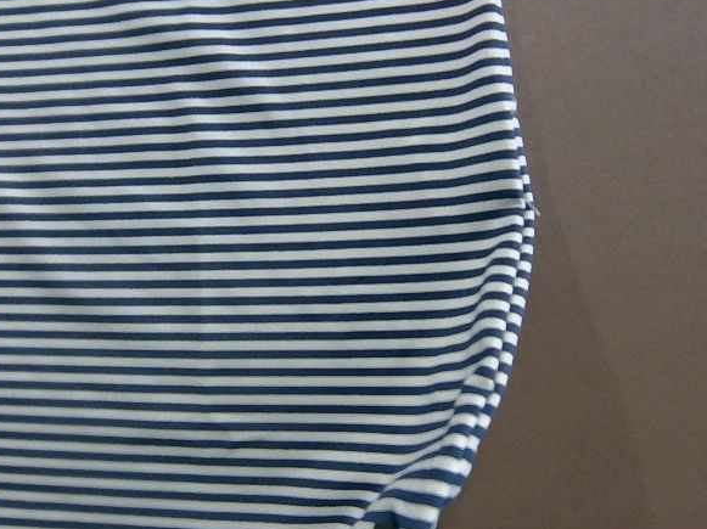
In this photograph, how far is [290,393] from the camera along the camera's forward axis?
0.20 meters

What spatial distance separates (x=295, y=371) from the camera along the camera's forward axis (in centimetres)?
19.9

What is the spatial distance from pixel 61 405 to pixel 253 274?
8.5 centimetres

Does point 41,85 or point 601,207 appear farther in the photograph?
point 41,85

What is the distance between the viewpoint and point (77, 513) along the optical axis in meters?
0.20

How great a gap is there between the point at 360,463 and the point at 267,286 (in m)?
0.07

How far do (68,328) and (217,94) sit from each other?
0.10 m

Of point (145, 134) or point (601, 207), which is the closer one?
point (601, 207)

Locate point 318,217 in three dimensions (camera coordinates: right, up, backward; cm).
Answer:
(-1.3, 1.7, -20.2)

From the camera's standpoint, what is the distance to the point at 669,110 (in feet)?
0.62

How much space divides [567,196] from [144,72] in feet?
0.54

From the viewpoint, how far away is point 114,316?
20.7cm

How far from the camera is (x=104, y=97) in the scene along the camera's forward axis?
0.712ft

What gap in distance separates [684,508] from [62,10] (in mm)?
290

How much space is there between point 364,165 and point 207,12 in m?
0.09

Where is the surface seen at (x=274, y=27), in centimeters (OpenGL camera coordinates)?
(-3.0, 9.0, -21.2)

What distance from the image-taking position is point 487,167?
0.19 m

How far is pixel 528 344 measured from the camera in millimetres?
191

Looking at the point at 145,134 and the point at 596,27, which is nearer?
the point at 596,27

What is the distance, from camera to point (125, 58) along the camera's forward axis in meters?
0.22

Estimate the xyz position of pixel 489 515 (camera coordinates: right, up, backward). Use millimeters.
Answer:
(45, -84, -189)
